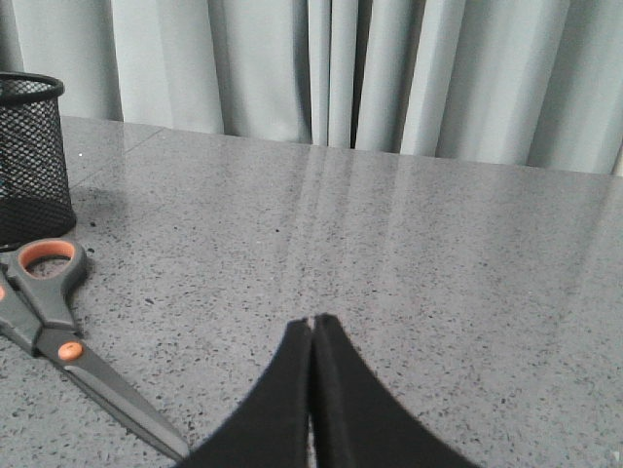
**Along the approach axis, how far is the scissors handle seen at 46,292 ahead of the jaws? (Unit: mm) Reply in plain English.**
In the gripper's forward direction, the gap from the tips to the scissors handle seen at 46,292 measures 128 millimetres.

**What left-right shift would put the TCP in line with the scissors handle seen at 46,292? (Unit: mm) Reply in plain English.**
In the left-right direction, the scissors handle seen at 46,292 is displaced from the claw by 140 millimetres to the left.

